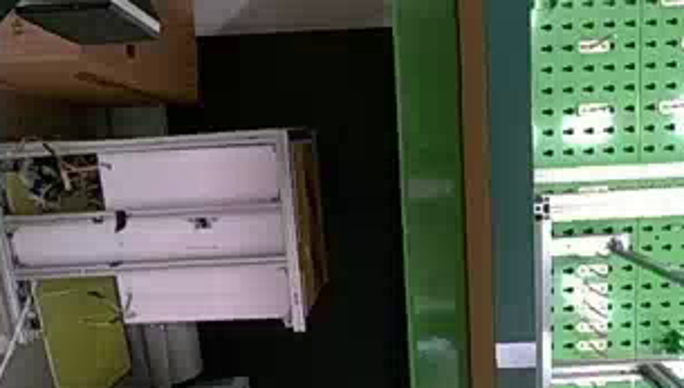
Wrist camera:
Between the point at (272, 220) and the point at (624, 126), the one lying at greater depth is the point at (624, 126).
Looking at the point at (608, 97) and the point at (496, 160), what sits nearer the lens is the point at (496, 160).
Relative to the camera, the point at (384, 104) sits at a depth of 121.8 cm.
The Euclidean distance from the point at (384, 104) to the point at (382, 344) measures 62.9 cm.
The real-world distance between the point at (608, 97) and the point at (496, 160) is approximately 98.2 cm.
